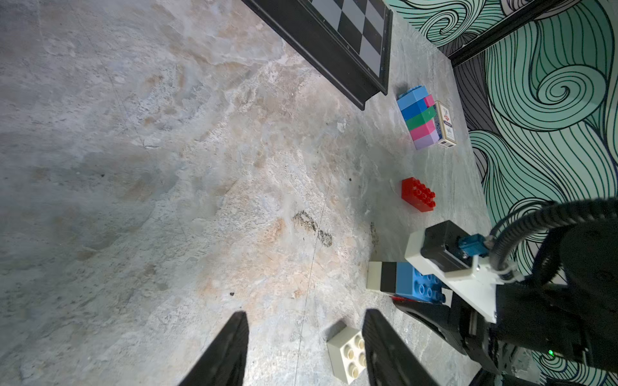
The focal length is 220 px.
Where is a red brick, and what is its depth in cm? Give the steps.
Location: (418, 194)
Opposite edges: (401, 183), (435, 206)
Size in pixels = √((435 - 401)² + (206 - 183)²) = 41 px
Actual size ≈ 7.0 cm
Distance from the camera = focal length × actual size / size in pixels = 220 × 7.0 / 41 = 37.6 cm
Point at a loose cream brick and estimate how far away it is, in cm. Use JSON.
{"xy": [348, 354], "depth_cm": 19.9}
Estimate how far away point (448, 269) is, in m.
0.203
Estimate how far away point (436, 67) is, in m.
0.592
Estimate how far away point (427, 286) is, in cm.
23.1
